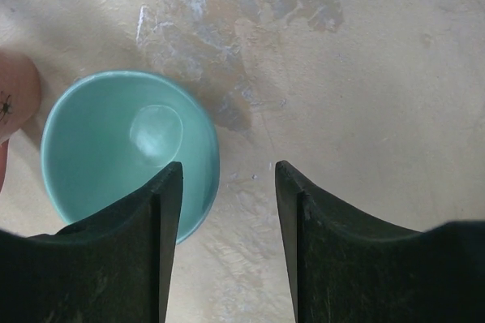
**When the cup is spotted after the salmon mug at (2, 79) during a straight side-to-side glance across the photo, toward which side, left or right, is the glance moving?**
right

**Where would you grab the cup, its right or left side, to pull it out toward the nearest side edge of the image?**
left

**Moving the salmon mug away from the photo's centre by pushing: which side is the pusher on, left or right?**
right

